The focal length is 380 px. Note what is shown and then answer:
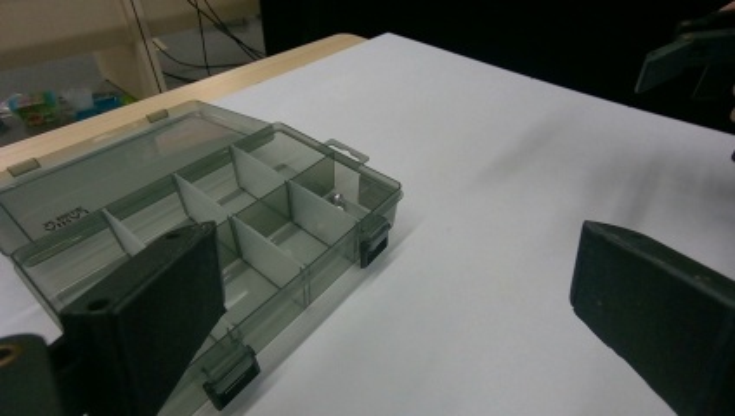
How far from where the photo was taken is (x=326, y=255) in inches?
8.54

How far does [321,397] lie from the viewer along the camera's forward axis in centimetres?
19.6

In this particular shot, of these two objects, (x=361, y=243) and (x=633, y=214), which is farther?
(x=633, y=214)

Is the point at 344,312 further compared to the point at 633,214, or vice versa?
the point at 633,214

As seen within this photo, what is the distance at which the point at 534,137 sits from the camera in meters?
0.411

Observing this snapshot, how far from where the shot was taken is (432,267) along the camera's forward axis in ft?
0.874

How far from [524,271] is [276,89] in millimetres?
342

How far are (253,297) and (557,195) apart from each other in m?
0.273

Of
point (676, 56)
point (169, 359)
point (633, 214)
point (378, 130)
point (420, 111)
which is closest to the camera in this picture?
point (169, 359)

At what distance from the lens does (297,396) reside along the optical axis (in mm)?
195

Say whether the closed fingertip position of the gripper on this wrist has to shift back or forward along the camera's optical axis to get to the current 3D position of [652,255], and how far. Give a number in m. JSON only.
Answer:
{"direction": "back", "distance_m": 0.042}

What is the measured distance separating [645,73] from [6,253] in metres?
0.412

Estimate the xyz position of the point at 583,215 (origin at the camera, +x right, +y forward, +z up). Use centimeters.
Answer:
(18.5, 32.1, -0.6)

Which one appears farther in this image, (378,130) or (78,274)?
(378,130)

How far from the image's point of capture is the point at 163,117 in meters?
0.376

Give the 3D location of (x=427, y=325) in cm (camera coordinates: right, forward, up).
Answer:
(3.7, 23.3, -7.2)

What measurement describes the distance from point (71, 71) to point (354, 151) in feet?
7.064

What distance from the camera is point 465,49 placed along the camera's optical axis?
897 mm

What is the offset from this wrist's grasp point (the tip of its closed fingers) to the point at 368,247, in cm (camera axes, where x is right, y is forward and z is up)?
(-0.9, 13.1, -1.8)

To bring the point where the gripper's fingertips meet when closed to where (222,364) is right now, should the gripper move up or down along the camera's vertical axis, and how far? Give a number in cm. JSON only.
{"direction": "down", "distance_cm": 6.7}

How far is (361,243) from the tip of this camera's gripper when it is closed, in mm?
130

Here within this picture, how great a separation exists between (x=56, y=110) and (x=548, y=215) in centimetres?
195.3

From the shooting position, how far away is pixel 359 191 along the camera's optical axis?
0.293 metres

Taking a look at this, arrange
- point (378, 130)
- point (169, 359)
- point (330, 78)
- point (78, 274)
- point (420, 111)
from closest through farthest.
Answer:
point (169, 359), point (78, 274), point (378, 130), point (420, 111), point (330, 78)

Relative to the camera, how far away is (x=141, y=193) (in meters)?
0.248

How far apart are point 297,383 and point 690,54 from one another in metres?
0.327

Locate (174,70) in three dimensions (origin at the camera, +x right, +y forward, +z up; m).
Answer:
(-0.981, 1.894, 0.700)
